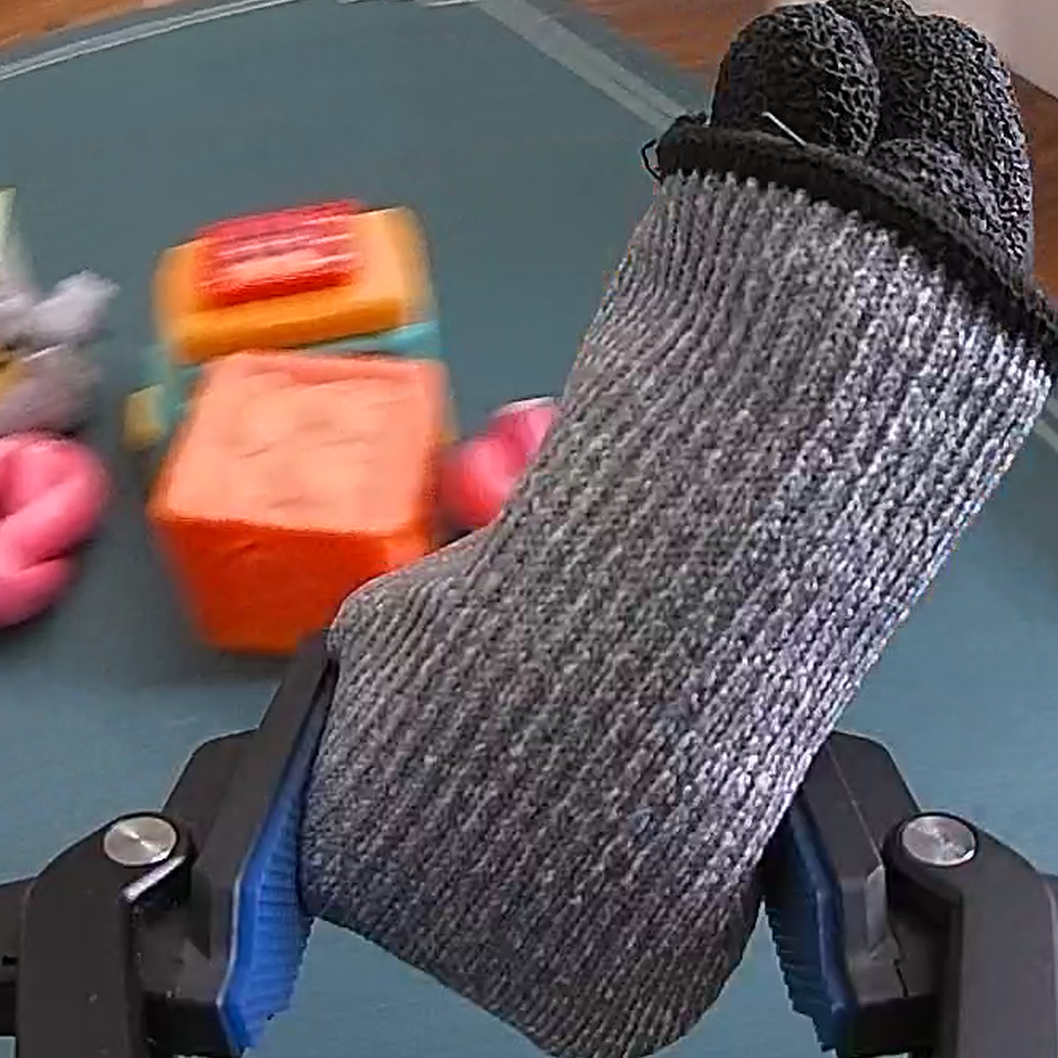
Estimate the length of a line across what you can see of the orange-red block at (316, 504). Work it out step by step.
Real span ≈ 5.6 cm
Opposite edges: (153, 492), (430, 513)
Span in the image = √((430 - 153)² + (513 - 492)²) = 278 px
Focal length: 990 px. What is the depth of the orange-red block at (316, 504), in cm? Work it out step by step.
Distance = focal length × real span / span in the image = 990 × 5.6 / 278 = 19.9 cm
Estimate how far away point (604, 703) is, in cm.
7.6
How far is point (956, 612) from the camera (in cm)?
22.9
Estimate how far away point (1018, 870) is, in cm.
6.6
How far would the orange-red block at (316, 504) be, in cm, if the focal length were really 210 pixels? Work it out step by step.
Distance = focal length × real span / span in the image = 210 × 5.6 / 278 = 4.2 cm
